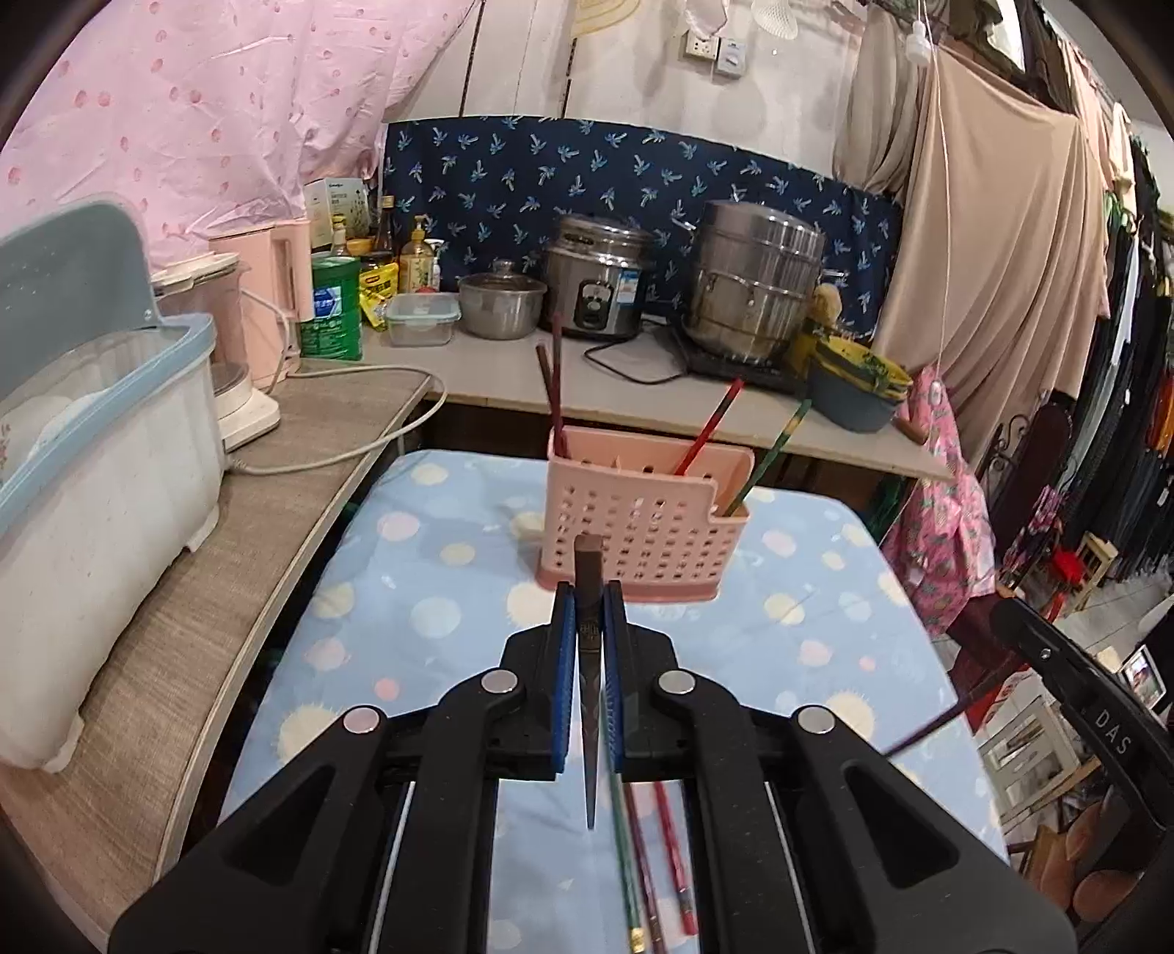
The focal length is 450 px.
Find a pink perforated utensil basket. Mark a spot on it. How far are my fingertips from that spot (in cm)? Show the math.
Where the fingertips would meet: at (588, 593), depth ≈ 13.1 cm
Pink perforated utensil basket: at (666, 544), depth ≈ 39.5 cm
Forward = object depth - fingertip depth = 39.5 - 13.1 = 26.4 cm
Right of the fingertips ≈ 6.9 cm
Down from the fingertips ≈ 2.7 cm
Straight-line distance = √(forward² + right² + down²) = √(26.4² + 6.9² + 2.7²) = 27.4 cm
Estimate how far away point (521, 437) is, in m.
0.734
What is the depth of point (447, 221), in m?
1.045
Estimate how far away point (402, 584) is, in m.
0.396
